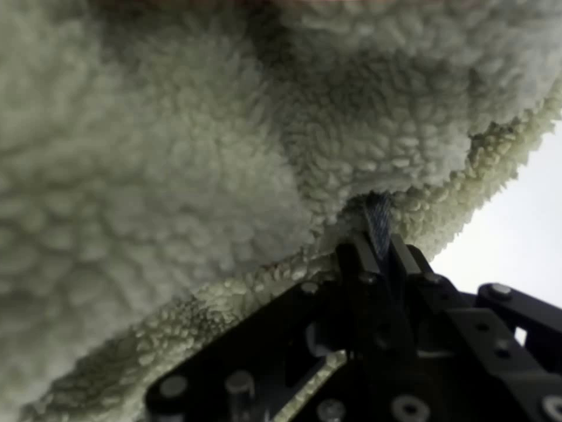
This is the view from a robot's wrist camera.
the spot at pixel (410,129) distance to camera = 110 millimetres
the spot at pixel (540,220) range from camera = 310 millimetres
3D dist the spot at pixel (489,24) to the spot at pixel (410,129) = 34 millimetres
